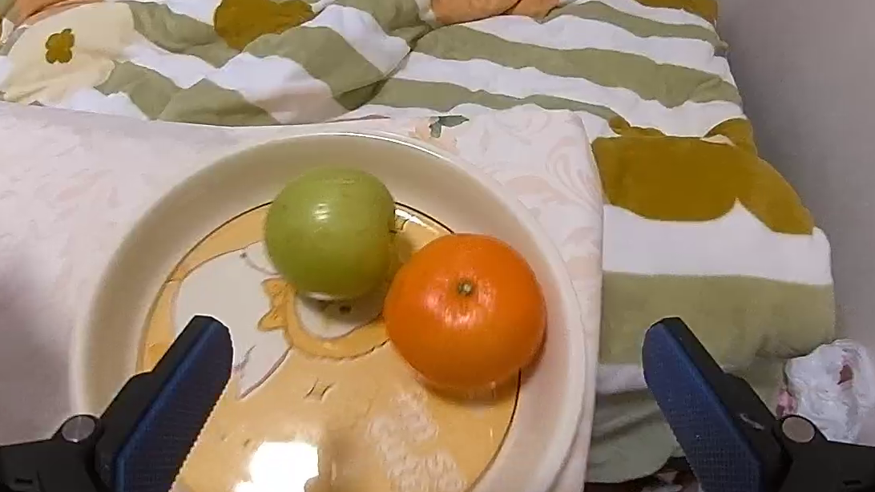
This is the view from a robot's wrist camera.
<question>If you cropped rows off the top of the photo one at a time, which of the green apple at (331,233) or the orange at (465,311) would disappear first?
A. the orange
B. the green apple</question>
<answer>B</answer>
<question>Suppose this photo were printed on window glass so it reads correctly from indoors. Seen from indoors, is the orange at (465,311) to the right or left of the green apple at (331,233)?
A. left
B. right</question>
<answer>B</answer>
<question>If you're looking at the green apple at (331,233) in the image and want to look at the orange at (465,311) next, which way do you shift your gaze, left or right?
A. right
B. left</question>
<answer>A</answer>
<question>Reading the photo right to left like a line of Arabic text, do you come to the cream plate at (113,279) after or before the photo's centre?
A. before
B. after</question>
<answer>B</answer>
